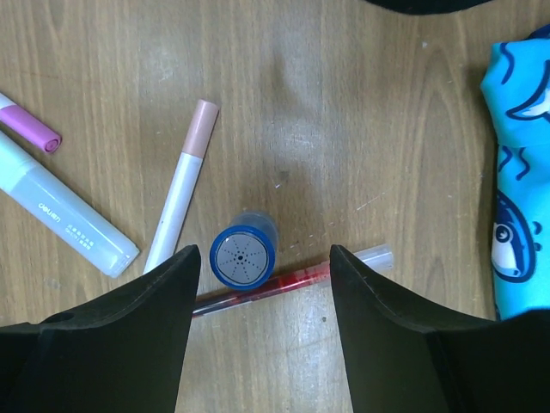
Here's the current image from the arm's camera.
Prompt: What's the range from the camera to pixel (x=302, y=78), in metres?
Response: 0.190 metres

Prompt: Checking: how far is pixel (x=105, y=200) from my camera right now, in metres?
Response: 0.198 metres

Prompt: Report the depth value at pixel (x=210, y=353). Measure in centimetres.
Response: 20.7 centimetres

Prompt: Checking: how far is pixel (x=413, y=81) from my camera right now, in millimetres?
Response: 189 millimetres

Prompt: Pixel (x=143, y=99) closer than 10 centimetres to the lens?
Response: no

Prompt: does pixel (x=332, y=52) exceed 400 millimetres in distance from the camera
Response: no

